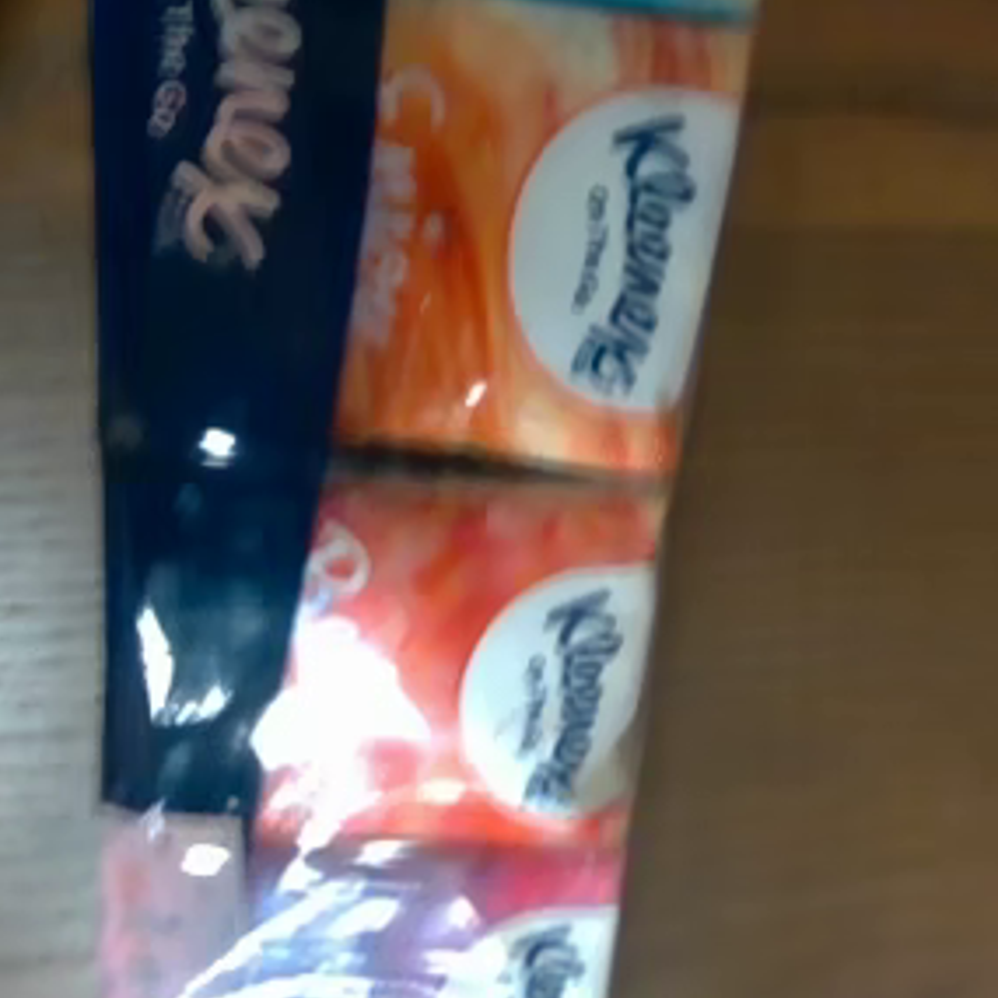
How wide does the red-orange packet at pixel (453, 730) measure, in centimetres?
4.3

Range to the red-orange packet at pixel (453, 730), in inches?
5.6

